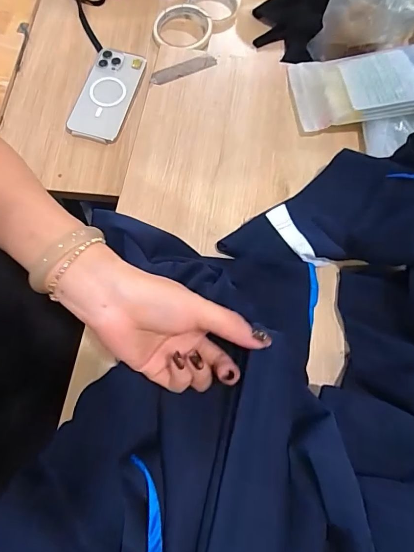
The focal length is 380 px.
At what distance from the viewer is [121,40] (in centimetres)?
53.1

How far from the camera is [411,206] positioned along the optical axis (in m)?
0.380

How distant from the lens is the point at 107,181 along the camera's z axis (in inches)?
18.50

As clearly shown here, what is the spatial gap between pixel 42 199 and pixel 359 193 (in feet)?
1.058

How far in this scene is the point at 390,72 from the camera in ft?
1.540

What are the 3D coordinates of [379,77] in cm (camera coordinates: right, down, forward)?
(21.6, -25.4, 47.0)

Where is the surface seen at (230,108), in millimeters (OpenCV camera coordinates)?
(32, -228, 481)

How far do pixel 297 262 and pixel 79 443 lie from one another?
0.882 ft

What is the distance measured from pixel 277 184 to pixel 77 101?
0.309 m

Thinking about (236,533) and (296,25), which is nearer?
(236,533)

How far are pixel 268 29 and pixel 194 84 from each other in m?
0.209

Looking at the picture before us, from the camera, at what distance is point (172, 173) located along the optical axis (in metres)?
0.458

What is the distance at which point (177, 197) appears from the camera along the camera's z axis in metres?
0.447

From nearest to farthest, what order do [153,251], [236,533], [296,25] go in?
1. [236,533]
2. [153,251]
3. [296,25]

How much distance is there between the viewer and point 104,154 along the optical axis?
1.566ft

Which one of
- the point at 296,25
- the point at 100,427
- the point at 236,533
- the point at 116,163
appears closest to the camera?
the point at 236,533

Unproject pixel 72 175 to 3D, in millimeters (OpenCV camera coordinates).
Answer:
(-182, -135, 467)

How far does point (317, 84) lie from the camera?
1.590 ft

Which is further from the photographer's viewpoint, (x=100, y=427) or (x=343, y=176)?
(x=343, y=176)

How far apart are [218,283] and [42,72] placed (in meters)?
0.436

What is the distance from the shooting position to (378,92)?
18.21 inches

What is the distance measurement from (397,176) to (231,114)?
0.686 ft

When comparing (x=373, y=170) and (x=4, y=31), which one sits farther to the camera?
(x=4, y=31)
